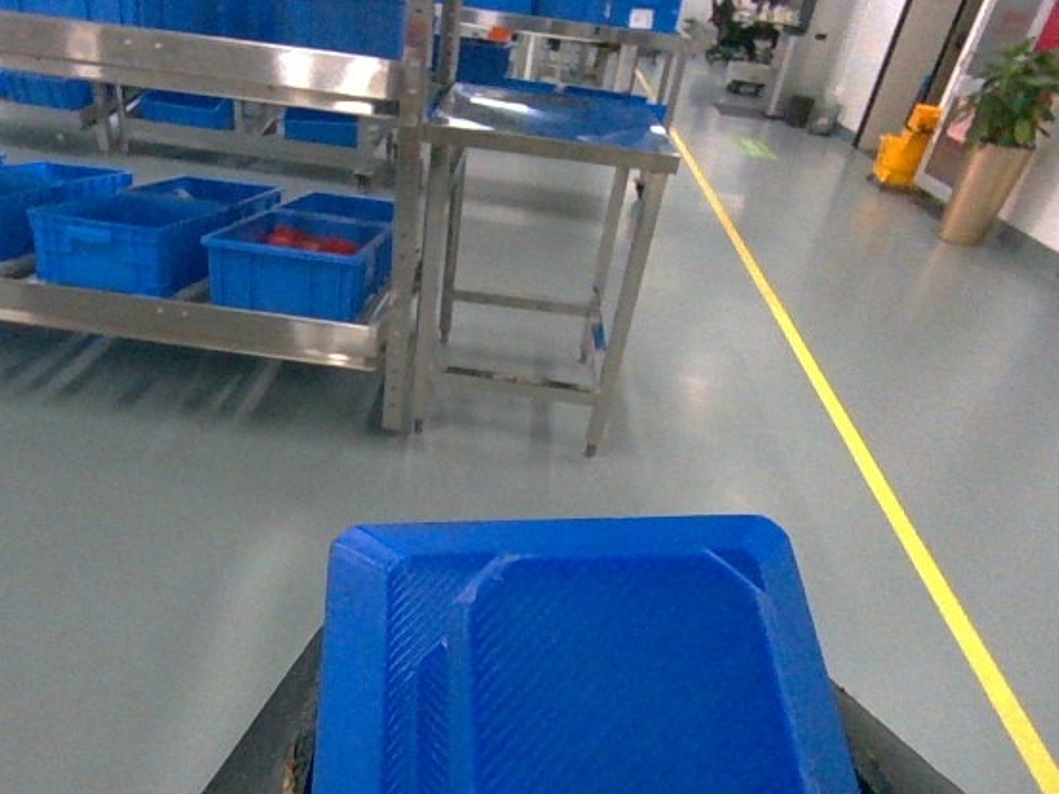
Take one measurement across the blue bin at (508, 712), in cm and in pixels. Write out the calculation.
Physical size ~ 4.7 cm
Opposite edges: (320, 712), (836, 712)
Size in the image = 836 - 320 = 516 px
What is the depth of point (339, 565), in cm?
7.3
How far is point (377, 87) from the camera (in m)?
1.441
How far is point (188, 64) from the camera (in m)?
1.448
